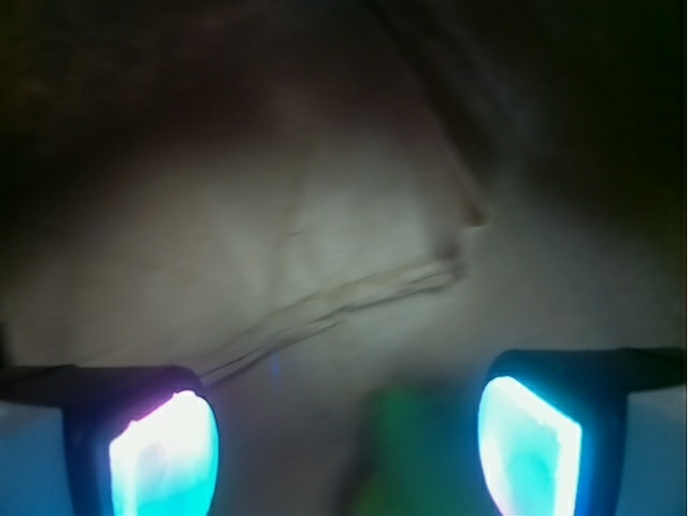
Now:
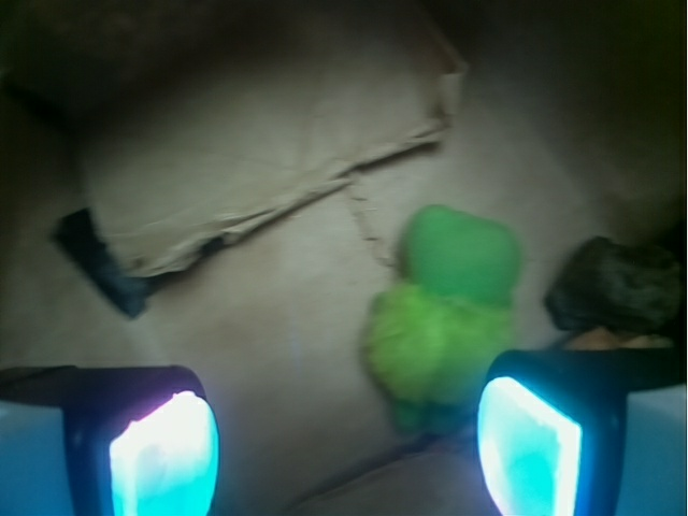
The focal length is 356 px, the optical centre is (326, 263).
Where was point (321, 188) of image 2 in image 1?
[296, 329]
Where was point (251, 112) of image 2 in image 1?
[207, 220]
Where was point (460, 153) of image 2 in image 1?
[471, 290]
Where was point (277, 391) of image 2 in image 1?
out of view
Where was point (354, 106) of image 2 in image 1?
[341, 222]
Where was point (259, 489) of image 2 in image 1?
out of view
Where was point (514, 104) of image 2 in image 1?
[538, 230]
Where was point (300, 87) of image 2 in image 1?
[273, 191]
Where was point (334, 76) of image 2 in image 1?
[318, 180]
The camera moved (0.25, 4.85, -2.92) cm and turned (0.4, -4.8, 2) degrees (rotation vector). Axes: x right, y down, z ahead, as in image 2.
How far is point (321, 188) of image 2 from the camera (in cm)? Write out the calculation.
In image 1: (296, 329)
Lens distortion: small
With the camera's turn undone = (296, 329) rotated by (-0.4, 4.8, -2) degrees = (328, 332)
Parallax in y = 332 − 188 = 144 px
Pixels from centre = 332 − 263 = 69 px
Depth = (focal length × move down − pixels from centre × move ahead) ÷ parallax = (356 × 4.85 − 69 × (-2.92)) ÷ 144 = (1726.6 − (-201.48)) ÷ 144 = 1928.08 ÷ 144 = 13.4 cm
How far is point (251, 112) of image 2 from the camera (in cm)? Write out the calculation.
In image 1: (207, 220)
Lens distortion: small
With the camera's turn undone = (207, 220) rotated by (-0.4, 4.8, -2) degrees = (238, 227)
Parallax in y = 227 − 112 = 115 px
Pixels from centre = 227 − 263 = -36 px
Depth = (focal length × move down − pixels from centre × move ahead) ÷ parallax = (356 × 4.85 − (-36) × (-2.92)) ÷ 115 = (1726.6 − 105.12) ÷ 115 = 1621.48 ÷ 115 = 14.1 cm
